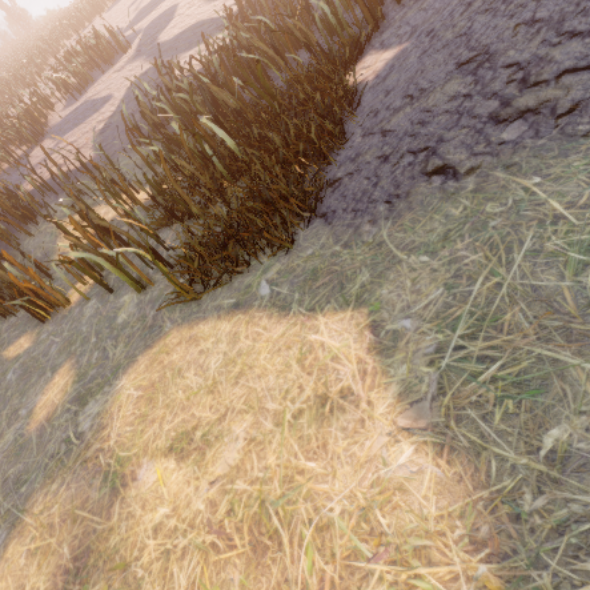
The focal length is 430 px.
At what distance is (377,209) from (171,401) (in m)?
2.39

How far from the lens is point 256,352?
3.40 metres

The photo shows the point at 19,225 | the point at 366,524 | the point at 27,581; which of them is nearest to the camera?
the point at 366,524

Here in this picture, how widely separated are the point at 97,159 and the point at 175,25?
6.81 meters

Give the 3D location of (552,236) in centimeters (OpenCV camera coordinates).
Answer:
(143, -35, 259)

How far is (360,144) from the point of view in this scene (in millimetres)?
4525

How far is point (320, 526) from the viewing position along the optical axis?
7.53 ft

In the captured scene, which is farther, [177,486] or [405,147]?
[405,147]

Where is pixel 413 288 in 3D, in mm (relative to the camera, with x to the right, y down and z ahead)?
(754, -58, 2914)

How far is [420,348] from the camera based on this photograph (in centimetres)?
261

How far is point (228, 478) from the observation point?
2793mm

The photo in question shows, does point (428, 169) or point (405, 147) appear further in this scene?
point (405, 147)

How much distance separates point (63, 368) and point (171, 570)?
3634mm

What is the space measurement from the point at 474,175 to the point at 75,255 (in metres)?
4.43

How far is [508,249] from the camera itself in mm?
2697

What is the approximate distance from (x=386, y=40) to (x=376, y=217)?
386 centimetres

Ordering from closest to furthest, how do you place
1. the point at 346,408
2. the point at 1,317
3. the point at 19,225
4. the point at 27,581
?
1. the point at 346,408
2. the point at 27,581
3. the point at 1,317
4. the point at 19,225

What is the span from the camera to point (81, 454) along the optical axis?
3.88m

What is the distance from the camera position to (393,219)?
3.46 m

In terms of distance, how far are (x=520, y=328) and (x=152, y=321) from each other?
3640 millimetres

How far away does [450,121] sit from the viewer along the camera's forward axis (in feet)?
12.6

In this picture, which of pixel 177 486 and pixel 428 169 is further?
pixel 428 169

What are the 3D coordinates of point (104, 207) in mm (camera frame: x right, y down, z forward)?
(-4062, -1874, 8494)
